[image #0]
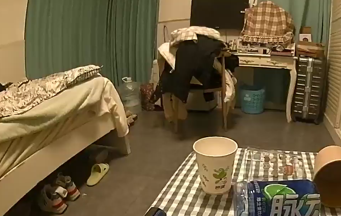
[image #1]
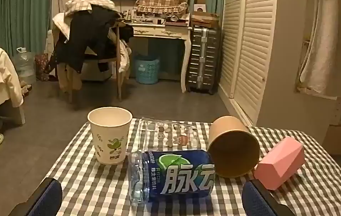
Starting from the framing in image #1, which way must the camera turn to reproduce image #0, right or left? Left.
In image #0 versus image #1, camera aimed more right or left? Left.
